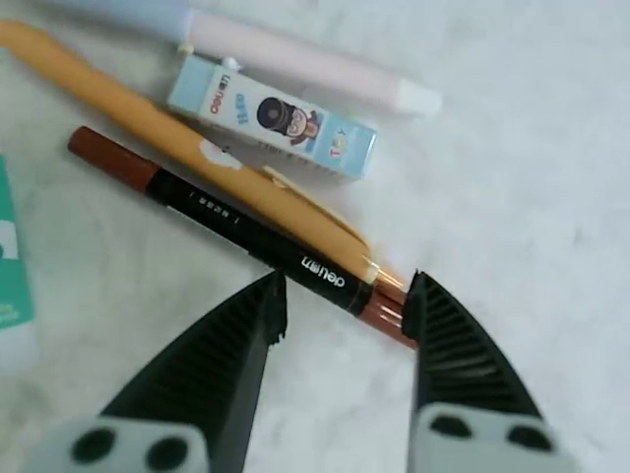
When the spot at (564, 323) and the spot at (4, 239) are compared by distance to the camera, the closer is the spot at (4, 239).
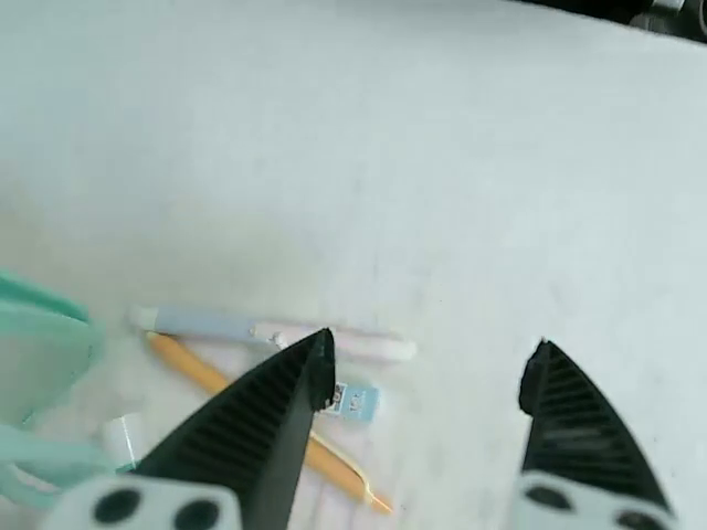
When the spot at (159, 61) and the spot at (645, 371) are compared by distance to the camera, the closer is the spot at (645, 371).
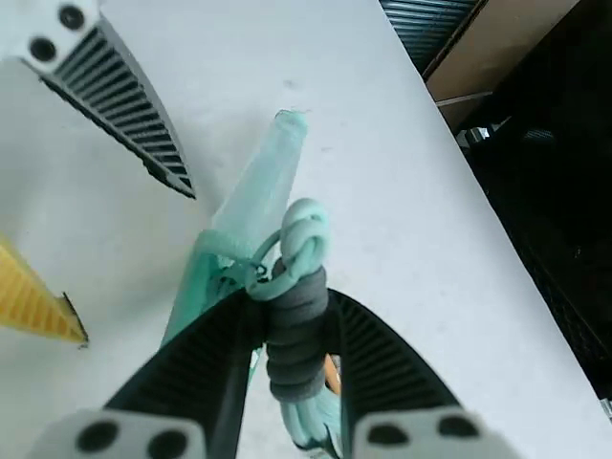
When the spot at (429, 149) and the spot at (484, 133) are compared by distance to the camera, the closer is the spot at (429, 149).
